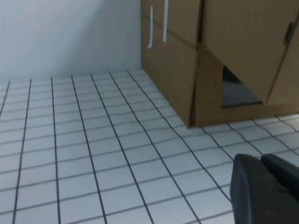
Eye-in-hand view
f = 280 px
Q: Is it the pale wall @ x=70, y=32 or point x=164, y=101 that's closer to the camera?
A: point x=164, y=101
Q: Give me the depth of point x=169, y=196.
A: 0.353 m
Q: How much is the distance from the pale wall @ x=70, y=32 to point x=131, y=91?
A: 0.215 m
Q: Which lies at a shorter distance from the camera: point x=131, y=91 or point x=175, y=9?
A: point x=175, y=9
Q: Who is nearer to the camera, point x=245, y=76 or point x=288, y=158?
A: point x=245, y=76
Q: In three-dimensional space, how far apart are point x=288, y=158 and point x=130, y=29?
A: 0.485 m
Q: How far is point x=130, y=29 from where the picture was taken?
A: 0.727 m
